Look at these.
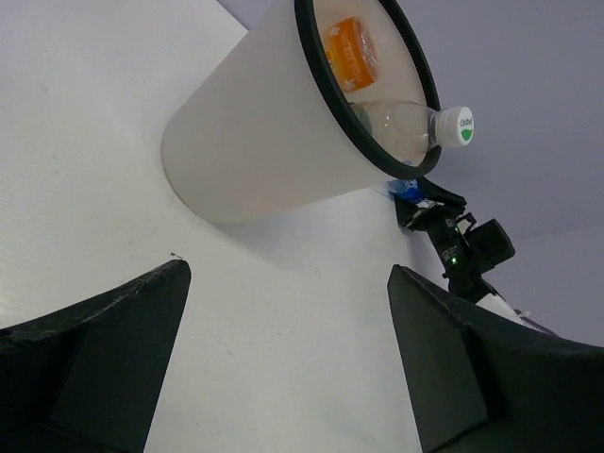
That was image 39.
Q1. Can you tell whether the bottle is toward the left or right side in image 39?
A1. Right

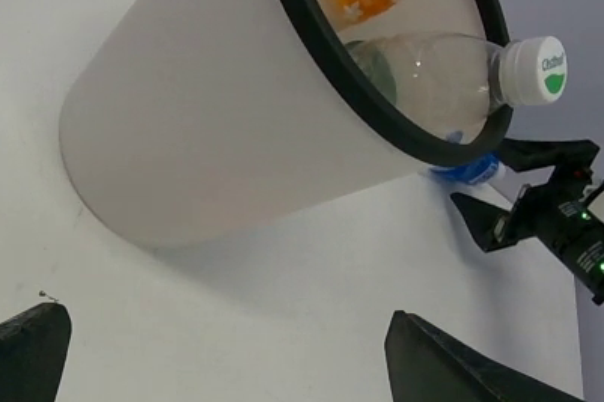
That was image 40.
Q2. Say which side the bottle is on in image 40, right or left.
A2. Right

